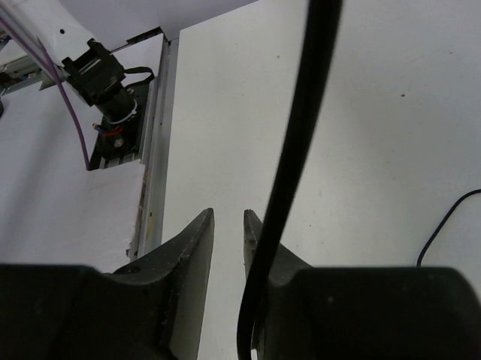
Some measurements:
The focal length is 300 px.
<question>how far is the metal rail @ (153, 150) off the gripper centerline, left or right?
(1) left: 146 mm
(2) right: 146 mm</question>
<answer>(1)</answer>
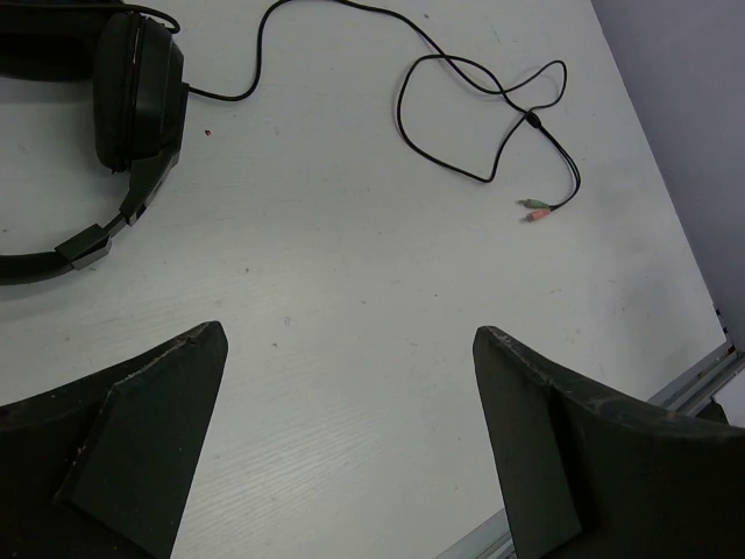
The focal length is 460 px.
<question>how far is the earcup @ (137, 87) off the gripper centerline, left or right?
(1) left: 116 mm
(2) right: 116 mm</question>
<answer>(1)</answer>
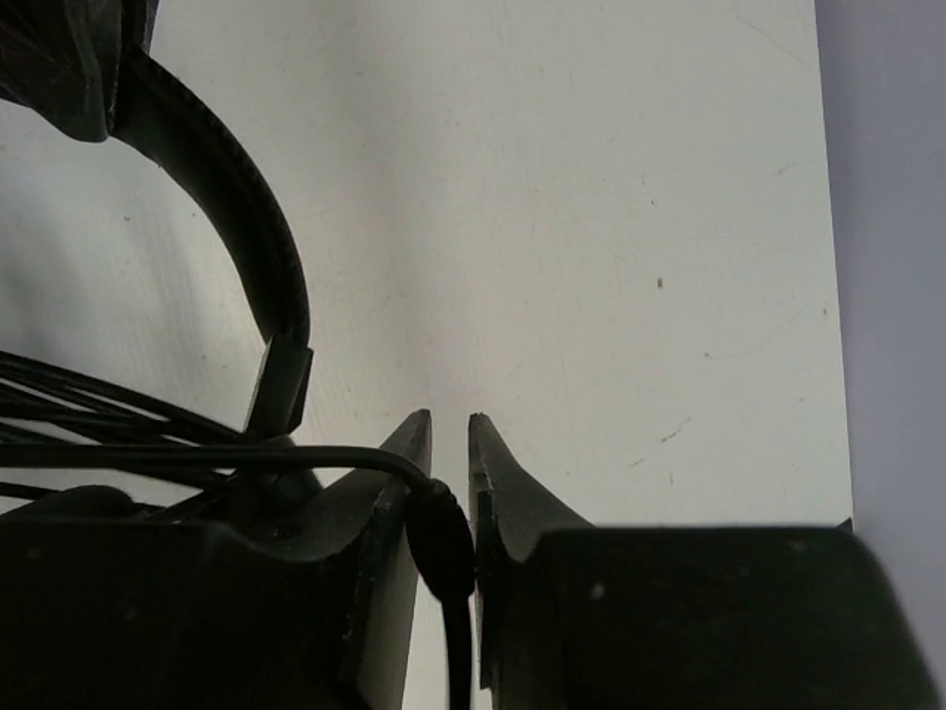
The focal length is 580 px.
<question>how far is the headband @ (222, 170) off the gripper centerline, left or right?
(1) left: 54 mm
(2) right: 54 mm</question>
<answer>(1)</answer>
